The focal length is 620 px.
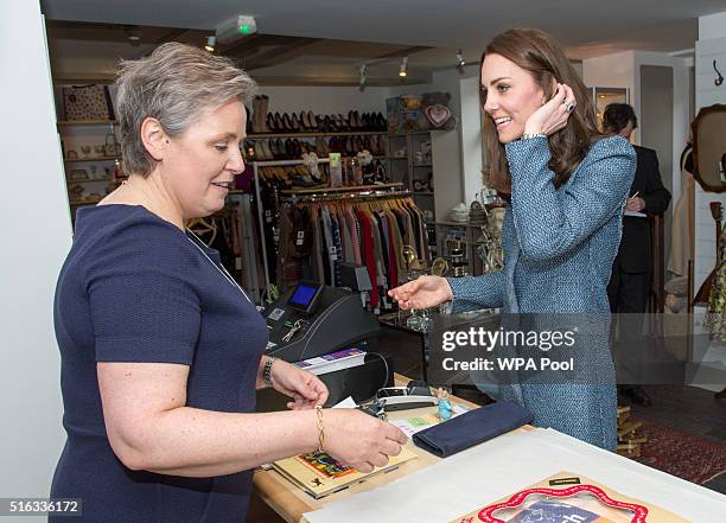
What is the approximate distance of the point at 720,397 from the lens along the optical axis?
13.5ft

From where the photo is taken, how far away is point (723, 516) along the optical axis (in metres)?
1.04

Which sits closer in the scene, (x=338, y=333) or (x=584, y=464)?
(x=584, y=464)

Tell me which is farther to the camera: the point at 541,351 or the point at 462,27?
the point at 462,27

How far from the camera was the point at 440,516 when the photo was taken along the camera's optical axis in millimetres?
1087

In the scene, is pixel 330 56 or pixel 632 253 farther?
pixel 330 56

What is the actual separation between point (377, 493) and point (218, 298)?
0.52 metres

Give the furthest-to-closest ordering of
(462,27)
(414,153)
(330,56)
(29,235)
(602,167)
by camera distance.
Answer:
(414,153) > (330,56) > (462,27) > (29,235) > (602,167)

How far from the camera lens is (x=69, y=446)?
3.46 feet

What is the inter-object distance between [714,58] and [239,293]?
4.84m

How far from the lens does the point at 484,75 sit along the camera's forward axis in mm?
1464

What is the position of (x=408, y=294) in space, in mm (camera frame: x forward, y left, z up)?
(1673, -122, -89)

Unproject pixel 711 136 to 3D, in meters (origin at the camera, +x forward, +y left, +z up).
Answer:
(4.59, -2.56, 0.92)

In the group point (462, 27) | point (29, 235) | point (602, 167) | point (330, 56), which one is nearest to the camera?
point (602, 167)

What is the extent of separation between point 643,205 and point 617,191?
10.1 ft

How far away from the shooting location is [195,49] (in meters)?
1.02

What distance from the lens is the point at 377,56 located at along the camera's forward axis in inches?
288

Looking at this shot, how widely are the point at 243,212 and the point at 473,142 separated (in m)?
3.12

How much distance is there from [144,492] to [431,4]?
3.47m

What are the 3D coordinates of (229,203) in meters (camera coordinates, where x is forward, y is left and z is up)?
(7.21, 1.54, 0.67)

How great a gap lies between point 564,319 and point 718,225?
3.52 m

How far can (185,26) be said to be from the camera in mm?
4105

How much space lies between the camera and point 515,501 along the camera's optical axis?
108 centimetres
